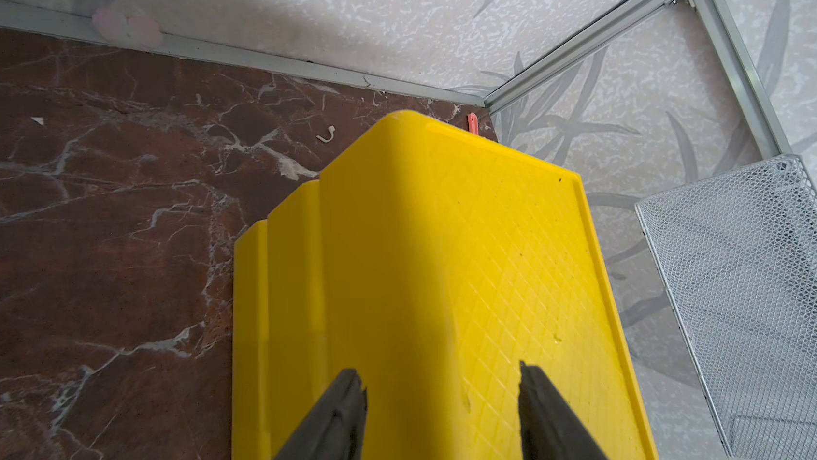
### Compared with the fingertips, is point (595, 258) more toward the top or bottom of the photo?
Top

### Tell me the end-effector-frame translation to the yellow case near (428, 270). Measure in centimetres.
Left by 0.4 centimetres / up by 1.6 centimetres / forward by 2.8 centimetres

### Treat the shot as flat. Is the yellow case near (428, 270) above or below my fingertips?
Above

